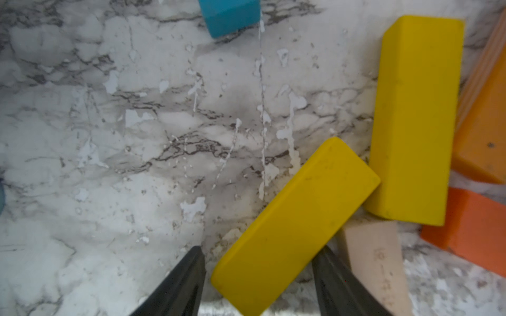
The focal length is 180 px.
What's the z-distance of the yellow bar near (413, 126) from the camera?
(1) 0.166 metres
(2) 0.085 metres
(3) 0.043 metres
(2)
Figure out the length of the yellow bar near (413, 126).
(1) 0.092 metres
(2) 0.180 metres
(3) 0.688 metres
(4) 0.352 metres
(1)
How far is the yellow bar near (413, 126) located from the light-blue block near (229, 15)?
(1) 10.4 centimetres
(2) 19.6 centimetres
(1)
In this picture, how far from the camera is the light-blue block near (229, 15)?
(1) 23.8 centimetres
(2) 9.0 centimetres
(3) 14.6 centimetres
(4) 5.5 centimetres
(2)
